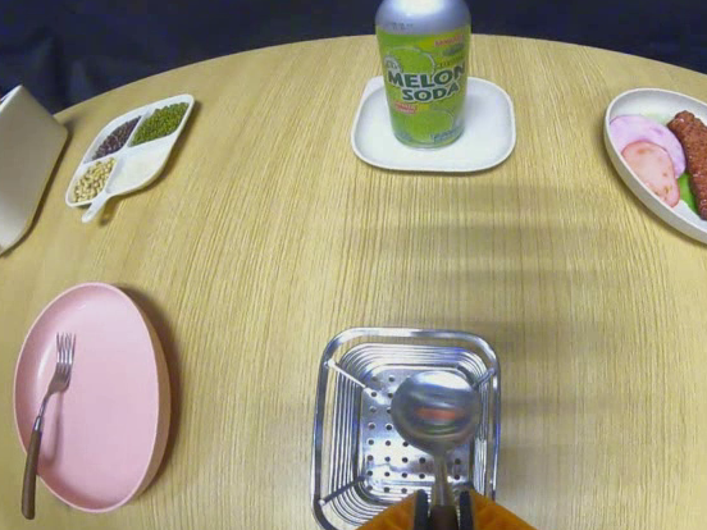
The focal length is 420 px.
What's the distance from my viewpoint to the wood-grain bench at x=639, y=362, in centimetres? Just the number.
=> 21.9
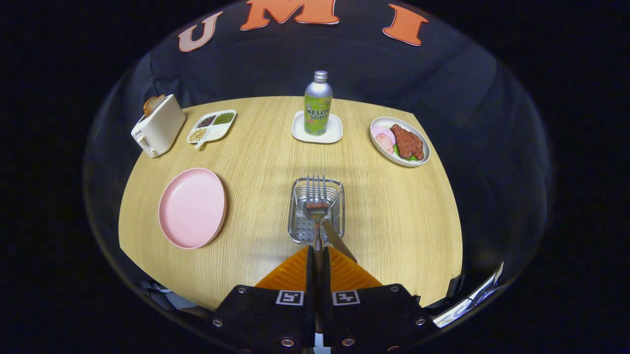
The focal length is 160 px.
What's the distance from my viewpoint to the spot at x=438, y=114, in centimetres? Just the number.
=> 52.7
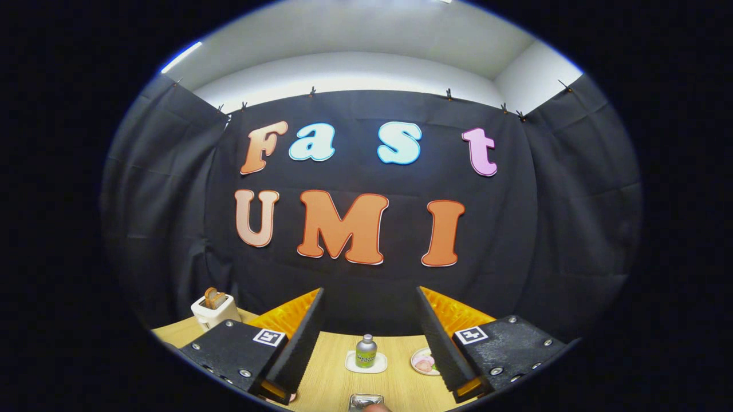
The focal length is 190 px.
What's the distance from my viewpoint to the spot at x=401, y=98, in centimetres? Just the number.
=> 77.7
